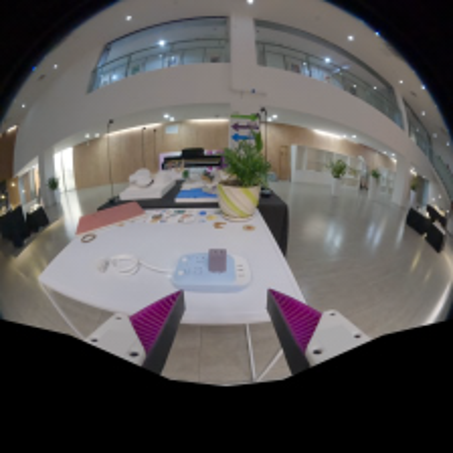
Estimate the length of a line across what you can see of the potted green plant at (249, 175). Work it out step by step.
True size ~ 15.4 cm
Opposite edges: (225, 171), (265, 179)
Size in the image = sqrt((265 - 225)**2 + (179 - 171)**2) = 41 px
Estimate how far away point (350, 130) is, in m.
3.535
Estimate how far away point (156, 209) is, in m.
0.937
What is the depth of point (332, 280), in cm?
145.5
